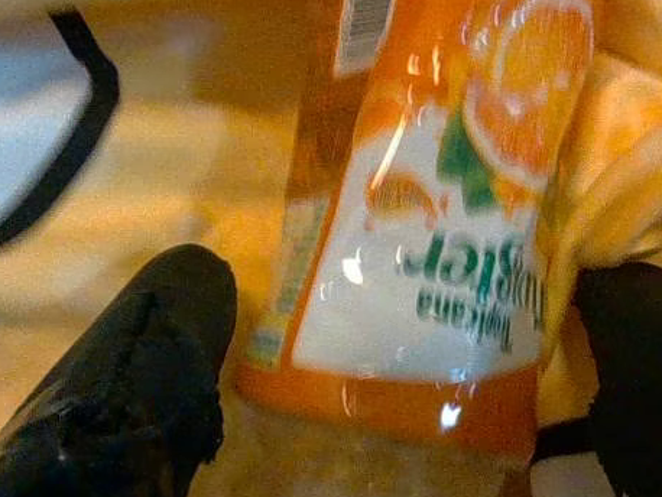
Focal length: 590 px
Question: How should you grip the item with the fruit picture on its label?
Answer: Firmly, but without crushing it

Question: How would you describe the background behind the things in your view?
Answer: A blurry, warm yellowish-tan surface

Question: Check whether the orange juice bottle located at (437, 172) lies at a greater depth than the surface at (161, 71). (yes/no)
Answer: no

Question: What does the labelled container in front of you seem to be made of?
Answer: Clear plastic

